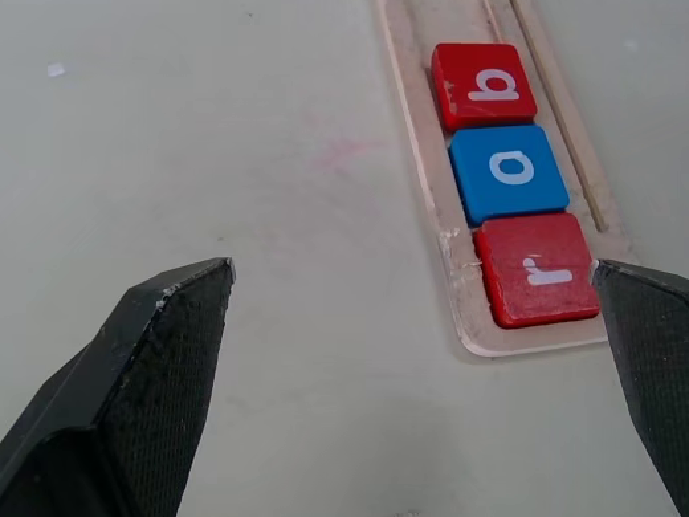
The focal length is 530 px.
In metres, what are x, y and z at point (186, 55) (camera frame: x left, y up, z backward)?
(0.052, 0.067, -0.170)

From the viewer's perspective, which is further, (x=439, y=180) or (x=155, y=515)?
(x=439, y=180)

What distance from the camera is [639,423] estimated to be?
8.4 cm

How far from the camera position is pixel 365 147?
0.164 meters

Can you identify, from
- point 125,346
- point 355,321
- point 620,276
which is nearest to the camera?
point 125,346

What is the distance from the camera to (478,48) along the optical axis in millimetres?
170

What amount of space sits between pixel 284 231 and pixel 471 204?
5.5cm

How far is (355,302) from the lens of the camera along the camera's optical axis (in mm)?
143

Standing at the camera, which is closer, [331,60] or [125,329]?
[125,329]

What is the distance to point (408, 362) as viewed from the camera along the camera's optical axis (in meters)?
0.137

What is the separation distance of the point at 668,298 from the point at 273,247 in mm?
100

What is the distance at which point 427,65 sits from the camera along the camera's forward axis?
0.176 m

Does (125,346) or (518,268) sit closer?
(125,346)

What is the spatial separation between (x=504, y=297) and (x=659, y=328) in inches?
2.45

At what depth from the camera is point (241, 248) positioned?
0.146 metres

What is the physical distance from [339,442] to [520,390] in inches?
1.91

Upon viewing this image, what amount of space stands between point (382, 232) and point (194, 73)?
0.080 metres

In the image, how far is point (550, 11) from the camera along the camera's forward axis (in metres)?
0.190

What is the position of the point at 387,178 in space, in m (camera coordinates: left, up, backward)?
(-0.013, 0.025, -0.160)

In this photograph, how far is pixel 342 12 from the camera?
0.184m

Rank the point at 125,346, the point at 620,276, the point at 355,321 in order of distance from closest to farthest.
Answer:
the point at 125,346 → the point at 620,276 → the point at 355,321

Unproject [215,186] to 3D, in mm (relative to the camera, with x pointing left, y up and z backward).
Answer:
(37, 21, -153)
